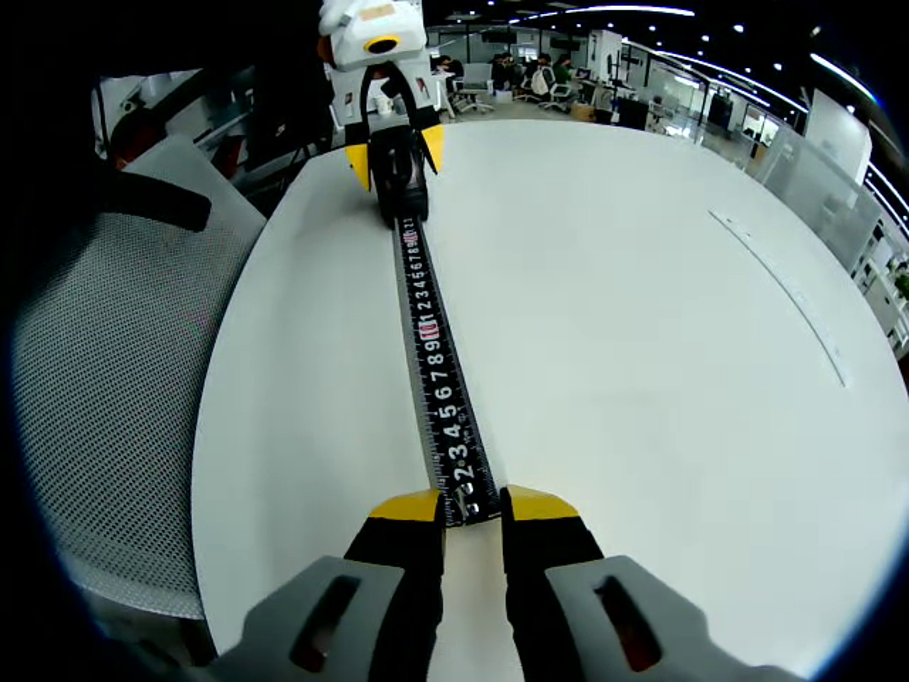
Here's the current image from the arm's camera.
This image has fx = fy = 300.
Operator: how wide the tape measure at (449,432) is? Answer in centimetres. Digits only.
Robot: 2.6
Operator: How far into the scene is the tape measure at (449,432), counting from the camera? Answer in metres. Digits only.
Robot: 0.130
